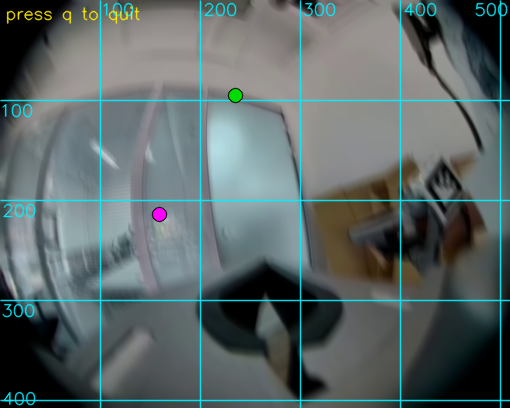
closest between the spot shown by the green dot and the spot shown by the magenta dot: The spot shown by the magenta dot
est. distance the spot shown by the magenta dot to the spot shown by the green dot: 1212 mm
